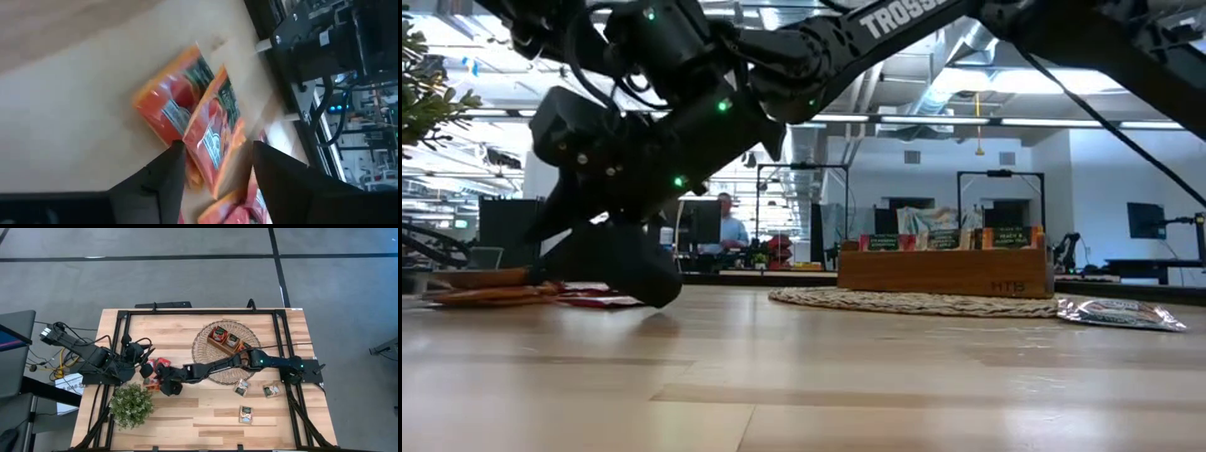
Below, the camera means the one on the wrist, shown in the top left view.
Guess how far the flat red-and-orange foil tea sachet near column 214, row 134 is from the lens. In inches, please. 5.2
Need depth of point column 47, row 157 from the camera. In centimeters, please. 8.2
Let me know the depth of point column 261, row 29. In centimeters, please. 24.9
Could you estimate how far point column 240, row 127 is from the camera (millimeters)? 188
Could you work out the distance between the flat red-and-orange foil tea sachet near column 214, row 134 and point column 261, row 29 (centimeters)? 17.8
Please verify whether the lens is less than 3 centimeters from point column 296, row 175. no
